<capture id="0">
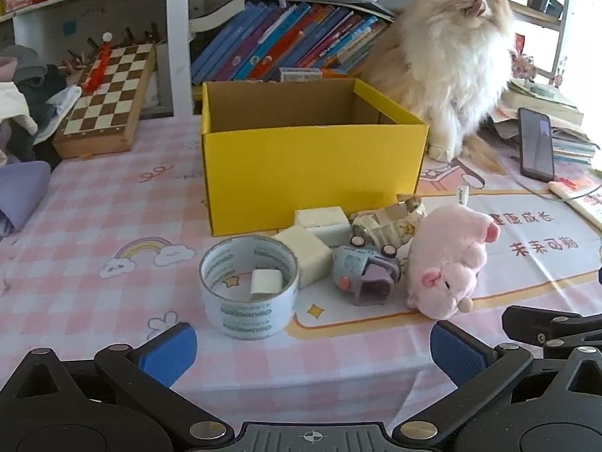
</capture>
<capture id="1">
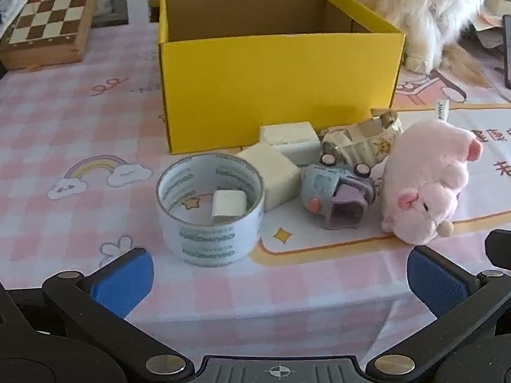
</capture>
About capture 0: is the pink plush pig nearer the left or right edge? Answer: right
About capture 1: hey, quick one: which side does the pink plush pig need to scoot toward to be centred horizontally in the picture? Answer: left
